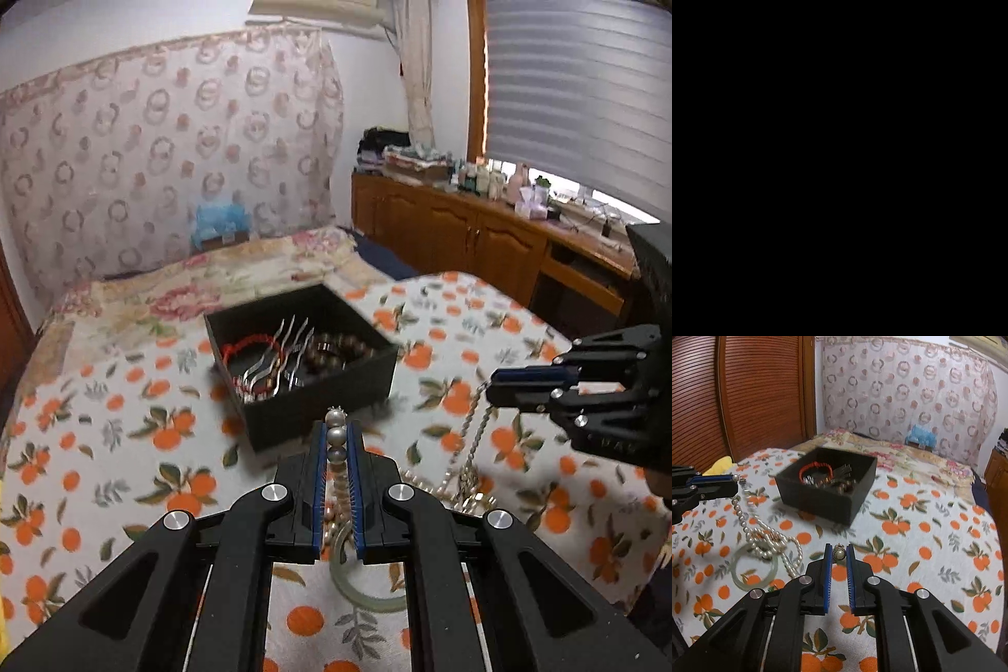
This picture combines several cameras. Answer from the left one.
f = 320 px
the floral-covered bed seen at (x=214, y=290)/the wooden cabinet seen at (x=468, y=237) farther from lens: The wooden cabinet.
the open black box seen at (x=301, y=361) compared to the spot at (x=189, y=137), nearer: The open black box seen at (x=301, y=361).
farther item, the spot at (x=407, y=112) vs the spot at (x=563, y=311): The spot at (x=407, y=112).
